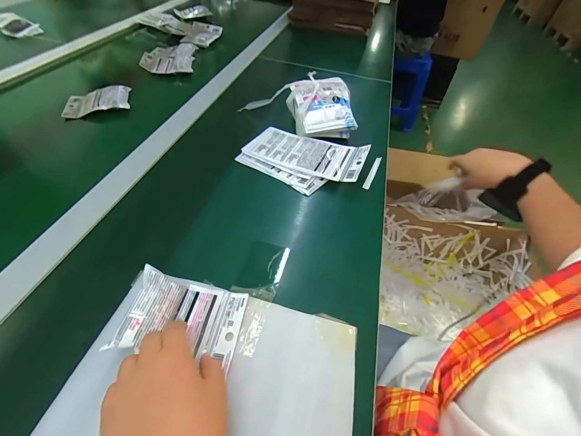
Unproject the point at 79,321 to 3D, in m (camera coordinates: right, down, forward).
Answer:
(-0.430, 0.210, 0.592)

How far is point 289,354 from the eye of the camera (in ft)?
1.033

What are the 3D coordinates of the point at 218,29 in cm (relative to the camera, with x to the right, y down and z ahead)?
(-23.1, -60.4, 93.1)

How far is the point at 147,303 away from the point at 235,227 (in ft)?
1.179

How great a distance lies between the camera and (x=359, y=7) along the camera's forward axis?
0.982 metres

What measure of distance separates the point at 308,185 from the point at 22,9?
1.361 m

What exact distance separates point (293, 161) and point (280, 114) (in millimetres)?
202

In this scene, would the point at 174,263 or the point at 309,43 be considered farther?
the point at 309,43

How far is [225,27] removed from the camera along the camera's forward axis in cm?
170.4

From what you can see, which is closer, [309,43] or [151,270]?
[151,270]

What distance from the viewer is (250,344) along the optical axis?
0.315m

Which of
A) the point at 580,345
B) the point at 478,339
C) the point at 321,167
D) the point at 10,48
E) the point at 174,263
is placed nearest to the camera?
the point at 580,345

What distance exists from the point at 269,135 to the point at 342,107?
0.159m

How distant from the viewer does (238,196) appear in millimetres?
618

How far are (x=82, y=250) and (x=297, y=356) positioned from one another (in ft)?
1.742

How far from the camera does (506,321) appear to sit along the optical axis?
0.281 m

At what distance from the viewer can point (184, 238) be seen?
0.654 metres

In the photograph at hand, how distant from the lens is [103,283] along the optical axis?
62.0 centimetres

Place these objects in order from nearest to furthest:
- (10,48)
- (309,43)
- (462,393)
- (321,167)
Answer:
(462,393), (321,167), (10,48), (309,43)

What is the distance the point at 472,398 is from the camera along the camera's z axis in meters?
0.246

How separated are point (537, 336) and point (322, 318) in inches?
7.69

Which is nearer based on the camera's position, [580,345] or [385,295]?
[580,345]

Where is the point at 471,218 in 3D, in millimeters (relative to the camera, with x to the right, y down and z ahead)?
(568, 1, 910)
